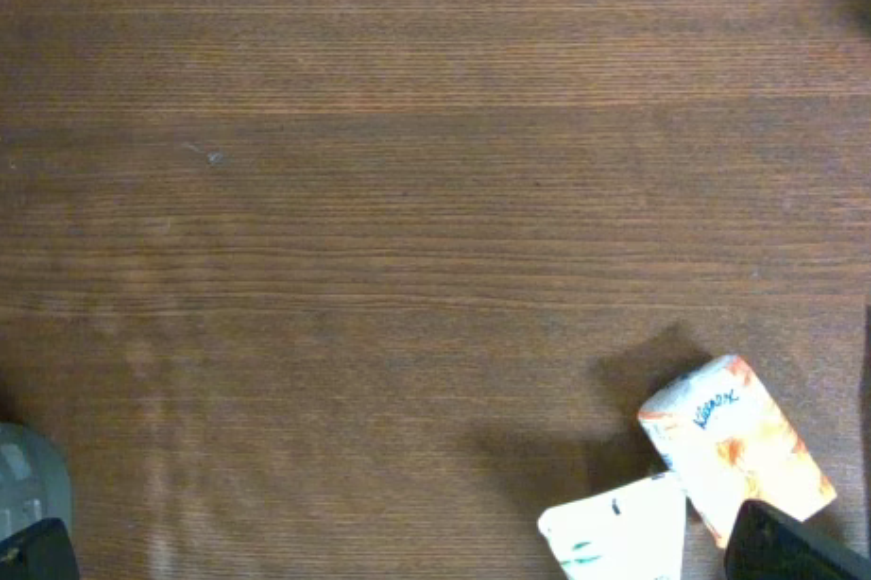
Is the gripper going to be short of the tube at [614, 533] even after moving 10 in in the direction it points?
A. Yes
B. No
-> B. No
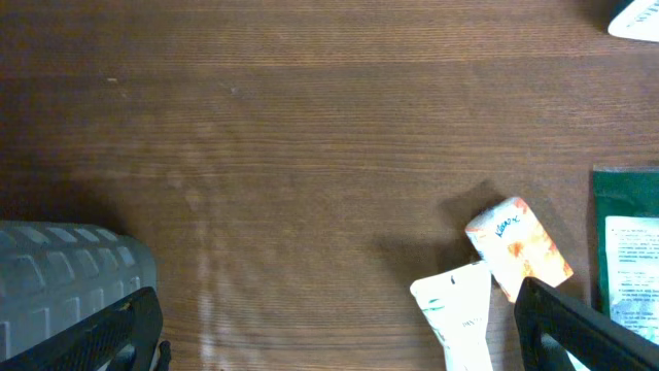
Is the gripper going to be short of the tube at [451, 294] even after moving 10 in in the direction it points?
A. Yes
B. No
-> B. No
